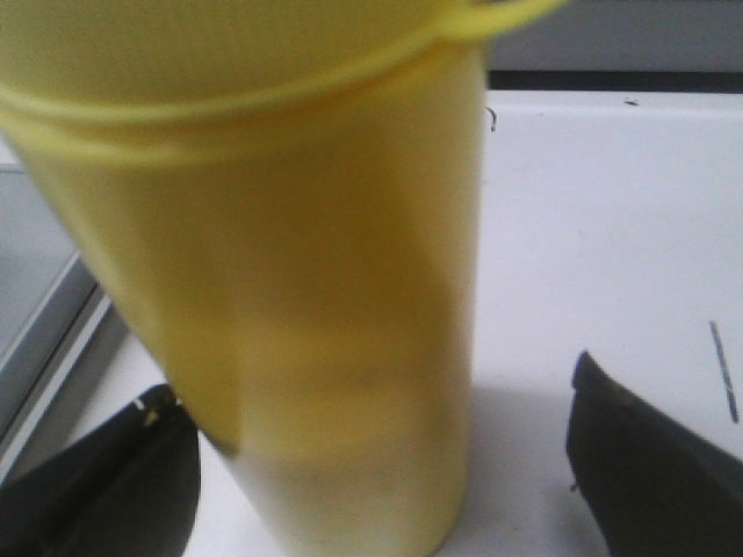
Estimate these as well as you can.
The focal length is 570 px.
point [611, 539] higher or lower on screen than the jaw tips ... lower
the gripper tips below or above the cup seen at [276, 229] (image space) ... below
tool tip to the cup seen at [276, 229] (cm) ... 6.5
